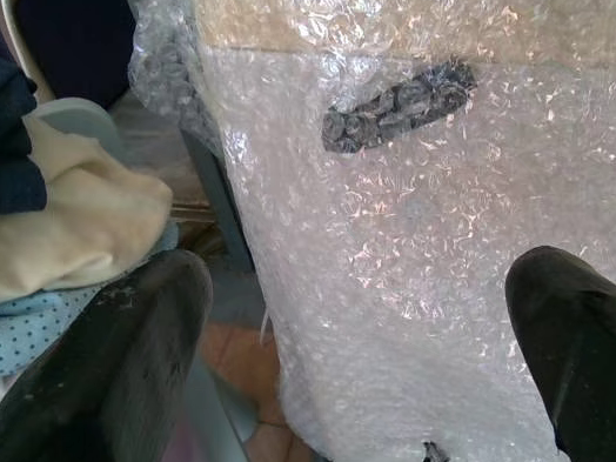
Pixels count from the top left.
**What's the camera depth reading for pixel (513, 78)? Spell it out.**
fifteen centimetres

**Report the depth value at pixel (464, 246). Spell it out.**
eighteen centimetres

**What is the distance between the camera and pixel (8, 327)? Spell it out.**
twenty-four centimetres

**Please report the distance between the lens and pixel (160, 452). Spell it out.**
eight centimetres

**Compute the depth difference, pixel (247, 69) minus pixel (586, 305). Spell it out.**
eleven centimetres

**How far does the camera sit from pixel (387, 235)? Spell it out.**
twenty centimetres

